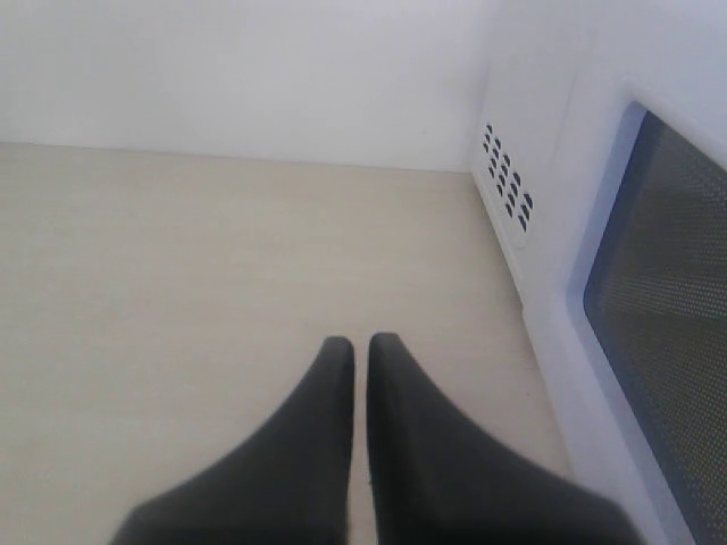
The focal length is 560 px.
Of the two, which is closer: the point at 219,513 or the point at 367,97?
the point at 219,513

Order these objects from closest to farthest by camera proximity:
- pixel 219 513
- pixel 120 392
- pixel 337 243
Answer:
pixel 219 513 → pixel 120 392 → pixel 337 243

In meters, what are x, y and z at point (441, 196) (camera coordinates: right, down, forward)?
(0.063, -0.040, 0.442)

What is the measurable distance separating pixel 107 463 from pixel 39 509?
0.086 ft

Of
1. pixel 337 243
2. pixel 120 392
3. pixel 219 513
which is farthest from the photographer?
pixel 337 243

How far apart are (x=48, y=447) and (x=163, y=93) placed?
0.305m

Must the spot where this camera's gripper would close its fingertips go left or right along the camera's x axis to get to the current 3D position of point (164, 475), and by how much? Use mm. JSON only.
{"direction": "left", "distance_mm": 78}

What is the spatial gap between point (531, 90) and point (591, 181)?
105mm

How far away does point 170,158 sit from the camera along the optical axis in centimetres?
47.0

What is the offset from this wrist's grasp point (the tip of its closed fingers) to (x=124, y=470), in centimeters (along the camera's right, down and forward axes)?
(-9.3, 5.5, 9.9)

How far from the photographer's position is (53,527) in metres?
0.197

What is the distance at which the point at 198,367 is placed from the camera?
0.268 meters

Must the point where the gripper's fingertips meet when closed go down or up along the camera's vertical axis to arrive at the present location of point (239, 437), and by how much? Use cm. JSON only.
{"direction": "down", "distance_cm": 4.8}

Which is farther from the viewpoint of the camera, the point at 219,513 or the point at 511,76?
the point at 511,76

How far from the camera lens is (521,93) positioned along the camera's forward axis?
34.9 cm

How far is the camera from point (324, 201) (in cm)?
42.2

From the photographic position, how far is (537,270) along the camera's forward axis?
0.979ft

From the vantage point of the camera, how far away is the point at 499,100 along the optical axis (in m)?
0.398

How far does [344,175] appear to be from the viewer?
0.463 metres

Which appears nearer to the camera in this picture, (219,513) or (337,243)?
(219,513)

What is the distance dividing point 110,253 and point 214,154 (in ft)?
0.522

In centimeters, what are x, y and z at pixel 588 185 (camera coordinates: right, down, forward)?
(10.1, -2.7, 25.1)

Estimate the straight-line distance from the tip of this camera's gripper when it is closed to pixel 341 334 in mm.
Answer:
175

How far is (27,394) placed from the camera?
0.812 ft

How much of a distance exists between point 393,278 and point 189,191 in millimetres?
182

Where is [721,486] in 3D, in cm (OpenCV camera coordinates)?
(11.4, 7.6, 17.9)

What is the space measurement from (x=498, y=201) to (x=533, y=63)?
9.2 centimetres
